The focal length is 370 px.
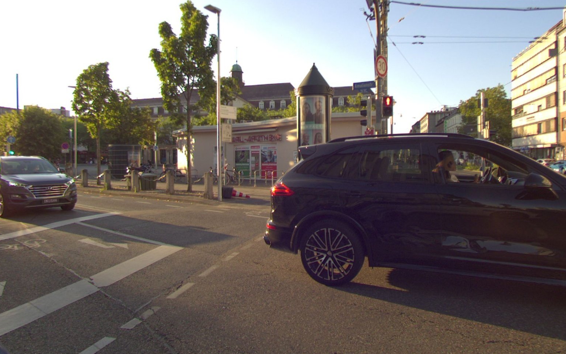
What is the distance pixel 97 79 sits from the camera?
69.3 ft

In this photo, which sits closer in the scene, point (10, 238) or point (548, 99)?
point (10, 238)

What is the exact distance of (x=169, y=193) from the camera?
51.5 ft

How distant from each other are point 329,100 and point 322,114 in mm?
694

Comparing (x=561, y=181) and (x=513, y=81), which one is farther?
(x=513, y=81)

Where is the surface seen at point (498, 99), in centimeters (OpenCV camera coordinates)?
(4621, -1606, 7838)

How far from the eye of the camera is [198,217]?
9.79 m

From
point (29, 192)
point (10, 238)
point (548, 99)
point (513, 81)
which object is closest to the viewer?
point (10, 238)

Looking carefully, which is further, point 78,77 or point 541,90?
point 541,90

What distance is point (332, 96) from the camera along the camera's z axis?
50.6 ft

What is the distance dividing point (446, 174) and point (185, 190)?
48.8 ft

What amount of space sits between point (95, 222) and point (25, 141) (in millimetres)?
36060

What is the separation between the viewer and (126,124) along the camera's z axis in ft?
105

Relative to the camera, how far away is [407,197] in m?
3.79

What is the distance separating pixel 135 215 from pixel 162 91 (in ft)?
24.7

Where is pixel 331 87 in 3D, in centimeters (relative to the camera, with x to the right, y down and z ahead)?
(200, -361, 1498)

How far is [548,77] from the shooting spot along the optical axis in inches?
1974

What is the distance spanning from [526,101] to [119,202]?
213ft

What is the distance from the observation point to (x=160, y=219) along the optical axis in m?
9.55

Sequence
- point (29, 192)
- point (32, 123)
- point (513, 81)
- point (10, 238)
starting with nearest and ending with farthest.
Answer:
point (10, 238) → point (29, 192) → point (32, 123) → point (513, 81)

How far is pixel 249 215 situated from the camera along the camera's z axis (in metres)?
10.4

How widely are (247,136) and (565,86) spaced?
142 ft

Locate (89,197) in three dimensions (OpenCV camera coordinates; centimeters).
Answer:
(-871, 89, 1643)
